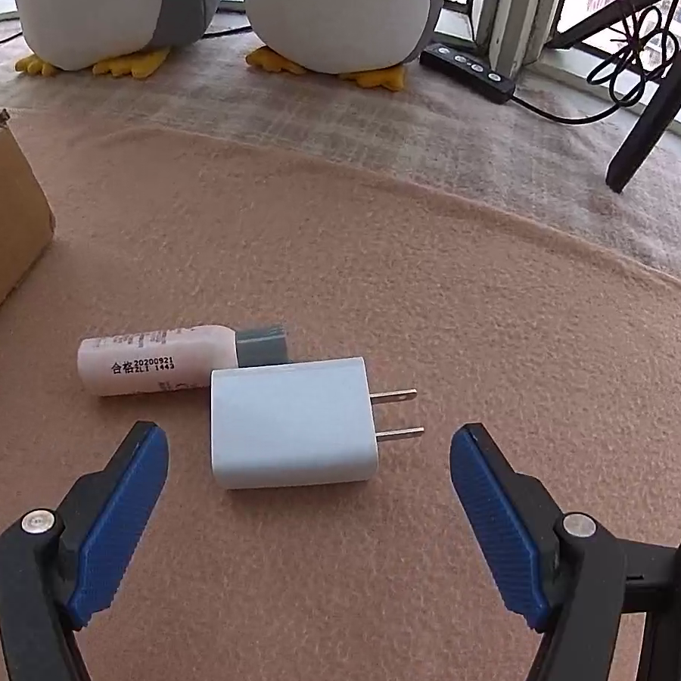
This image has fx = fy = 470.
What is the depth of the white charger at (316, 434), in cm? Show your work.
Real span ≈ 3.6 cm
Endpoints: (311, 362), (320, 483)
Span in the image = sqrt((320 - 311)^2 + (483 - 362)^2) = 121 px
Depth = focal length * real span / span in the image = 470 * 3.6 / 121 = 14.0 cm
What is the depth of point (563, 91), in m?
0.279
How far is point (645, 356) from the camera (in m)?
0.162
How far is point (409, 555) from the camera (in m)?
0.126
